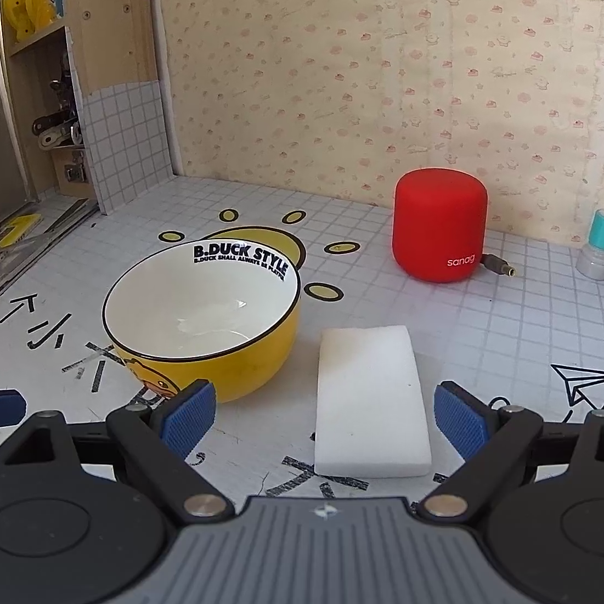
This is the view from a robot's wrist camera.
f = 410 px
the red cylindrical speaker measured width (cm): 7.6
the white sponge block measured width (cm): 5.8
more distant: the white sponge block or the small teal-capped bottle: small teal-capped bottle
